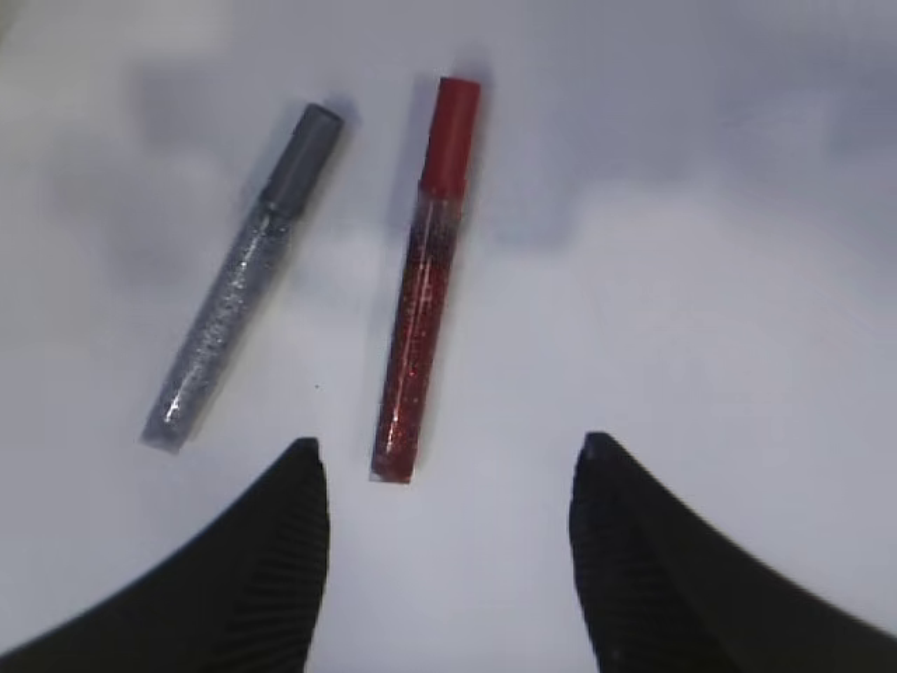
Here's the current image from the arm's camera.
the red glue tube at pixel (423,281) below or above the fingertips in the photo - Above.
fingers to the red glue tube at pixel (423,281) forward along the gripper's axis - 9.2 centimeters.
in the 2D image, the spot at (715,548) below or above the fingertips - Below.
